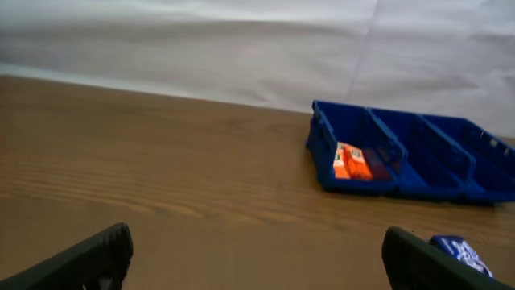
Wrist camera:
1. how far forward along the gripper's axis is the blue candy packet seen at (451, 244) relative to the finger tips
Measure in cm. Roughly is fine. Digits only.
16
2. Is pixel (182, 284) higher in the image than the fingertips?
no
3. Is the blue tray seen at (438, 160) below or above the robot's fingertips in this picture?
above
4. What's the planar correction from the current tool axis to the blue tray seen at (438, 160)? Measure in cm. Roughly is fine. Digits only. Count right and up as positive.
(+28, -13)
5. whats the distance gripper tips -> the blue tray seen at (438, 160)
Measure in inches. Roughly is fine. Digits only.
17
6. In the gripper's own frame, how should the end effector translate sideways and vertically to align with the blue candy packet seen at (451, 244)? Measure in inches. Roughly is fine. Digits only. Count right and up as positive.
(+9, -6)
